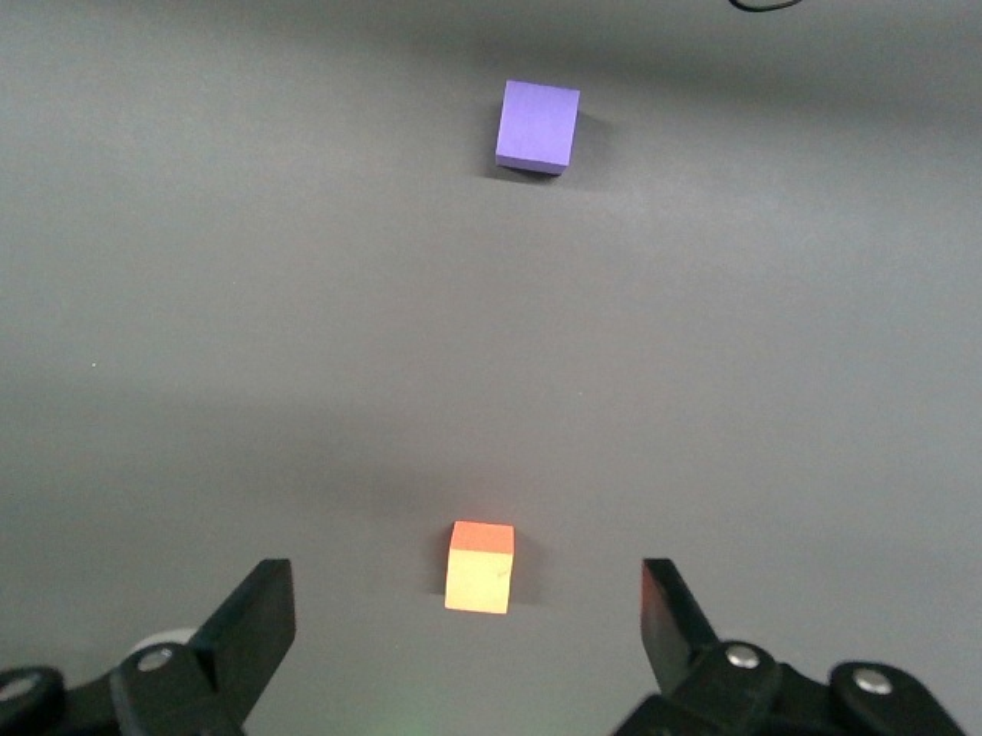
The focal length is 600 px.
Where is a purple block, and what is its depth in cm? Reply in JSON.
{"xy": [537, 129], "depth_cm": 48.5}
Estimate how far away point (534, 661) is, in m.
0.64
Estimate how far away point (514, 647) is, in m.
0.64
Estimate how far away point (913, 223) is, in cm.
54.8
